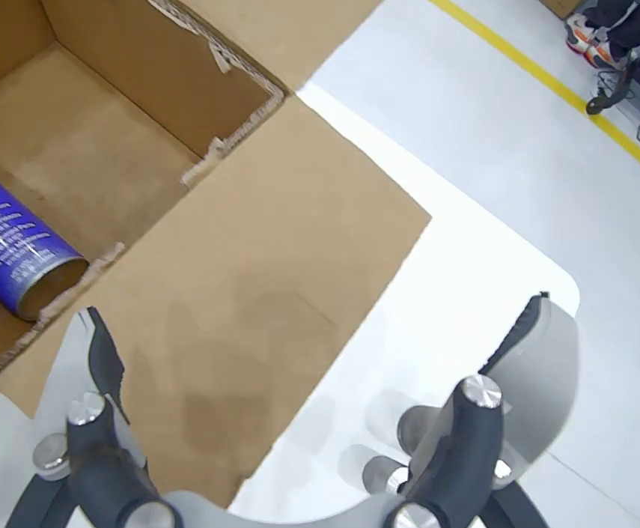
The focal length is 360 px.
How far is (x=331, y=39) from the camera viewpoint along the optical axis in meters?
0.242

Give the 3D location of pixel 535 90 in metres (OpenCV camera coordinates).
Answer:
(0.921, -0.747, 1.564)

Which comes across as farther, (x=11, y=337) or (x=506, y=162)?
(x=506, y=162)

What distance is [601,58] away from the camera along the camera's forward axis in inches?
67.10

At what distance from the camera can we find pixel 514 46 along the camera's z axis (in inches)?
64.26

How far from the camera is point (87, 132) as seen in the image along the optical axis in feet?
1.159

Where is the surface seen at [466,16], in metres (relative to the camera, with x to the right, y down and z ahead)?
(0.652, -1.108, 1.624)

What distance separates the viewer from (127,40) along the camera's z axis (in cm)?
29.2

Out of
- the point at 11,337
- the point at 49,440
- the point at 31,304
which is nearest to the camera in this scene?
the point at 49,440

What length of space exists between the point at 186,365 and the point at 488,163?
1.418 meters

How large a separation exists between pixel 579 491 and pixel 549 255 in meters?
0.762

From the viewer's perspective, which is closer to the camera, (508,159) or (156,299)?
(156,299)

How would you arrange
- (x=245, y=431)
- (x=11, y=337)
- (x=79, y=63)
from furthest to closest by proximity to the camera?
1. (x=79, y=63)
2. (x=11, y=337)
3. (x=245, y=431)

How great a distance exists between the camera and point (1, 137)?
1.077 feet

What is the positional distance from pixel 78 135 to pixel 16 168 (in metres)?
0.067

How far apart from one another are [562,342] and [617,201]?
5.943 feet

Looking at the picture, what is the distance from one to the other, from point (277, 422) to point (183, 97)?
0.910 ft

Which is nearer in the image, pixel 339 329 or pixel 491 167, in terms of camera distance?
pixel 339 329

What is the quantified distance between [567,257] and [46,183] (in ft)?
4.927

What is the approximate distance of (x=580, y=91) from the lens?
1645mm

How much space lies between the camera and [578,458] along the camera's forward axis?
106.3cm

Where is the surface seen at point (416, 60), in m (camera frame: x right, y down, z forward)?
(0.374, -0.802, 1.441)

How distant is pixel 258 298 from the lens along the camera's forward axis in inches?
7.51
